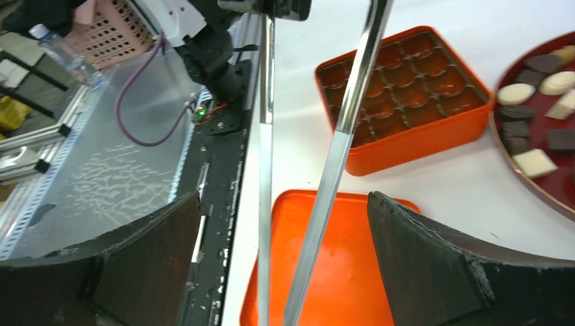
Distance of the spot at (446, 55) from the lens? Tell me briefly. Close to 39.4 cm.
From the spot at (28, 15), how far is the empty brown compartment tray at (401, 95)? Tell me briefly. Roughly 88.2 cm.
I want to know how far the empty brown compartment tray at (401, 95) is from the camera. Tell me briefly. Depth: 39.9 cm.
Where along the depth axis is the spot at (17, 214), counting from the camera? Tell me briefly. Roughly 61.4 cm from the viewpoint.
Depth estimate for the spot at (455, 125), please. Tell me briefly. Looks like 33.4 cm.
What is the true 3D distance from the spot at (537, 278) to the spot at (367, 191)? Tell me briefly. They're about 33.3 cm apart.
